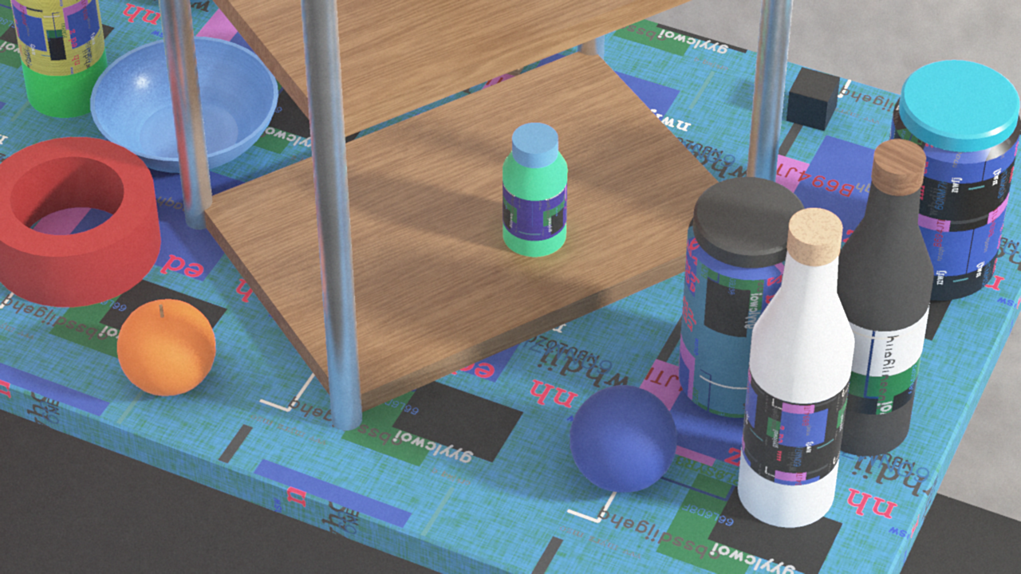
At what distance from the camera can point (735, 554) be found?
1.63 meters

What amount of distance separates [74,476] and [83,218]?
2.668 ft

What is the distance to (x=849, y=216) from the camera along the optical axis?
6.033 feet

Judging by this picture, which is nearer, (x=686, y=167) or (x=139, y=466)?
(x=686, y=167)

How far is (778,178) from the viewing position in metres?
1.87

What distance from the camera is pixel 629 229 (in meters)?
1.80

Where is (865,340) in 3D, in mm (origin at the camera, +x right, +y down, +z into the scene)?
(214, 33, 1613)

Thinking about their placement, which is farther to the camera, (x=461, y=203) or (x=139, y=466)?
(x=139, y=466)

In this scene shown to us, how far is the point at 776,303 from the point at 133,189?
1.577 ft

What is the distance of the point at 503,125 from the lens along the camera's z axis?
1.88 metres

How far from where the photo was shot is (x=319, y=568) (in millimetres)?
2527

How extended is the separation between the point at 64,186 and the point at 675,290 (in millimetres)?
425

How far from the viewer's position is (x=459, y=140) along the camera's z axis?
73.53 inches

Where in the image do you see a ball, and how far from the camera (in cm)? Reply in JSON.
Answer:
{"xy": [623, 438], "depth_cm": 162.0}

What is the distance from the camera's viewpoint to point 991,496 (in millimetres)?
2560

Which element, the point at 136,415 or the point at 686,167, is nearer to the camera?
the point at 136,415

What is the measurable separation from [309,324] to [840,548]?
14.81 inches

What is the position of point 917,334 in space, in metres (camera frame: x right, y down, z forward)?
(0.247, 0.029, 1.620)
